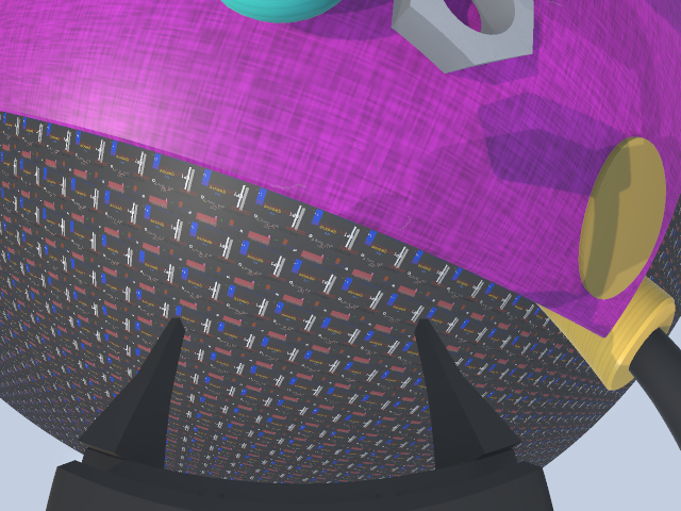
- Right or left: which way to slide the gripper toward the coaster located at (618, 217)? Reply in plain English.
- To bring the tool in line with the coaster located at (618, 217), nudge it right.
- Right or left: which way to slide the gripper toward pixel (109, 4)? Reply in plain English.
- To bring the tool in line with pixel (109, 4), nudge it left.
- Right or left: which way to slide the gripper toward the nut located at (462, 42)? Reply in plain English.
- To bring the tool in line with the nut located at (462, 42), nudge it right.
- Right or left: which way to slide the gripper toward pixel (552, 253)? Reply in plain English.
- To bring the tool in line with pixel (552, 253), nudge it right.
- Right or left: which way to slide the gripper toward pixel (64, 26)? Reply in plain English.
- To bring the tool in line with pixel (64, 26), nudge it left.
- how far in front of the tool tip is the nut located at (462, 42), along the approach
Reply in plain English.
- In the gripper's forward direction, the gap from the tips to the nut located at (462, 42) measures 10 mm.
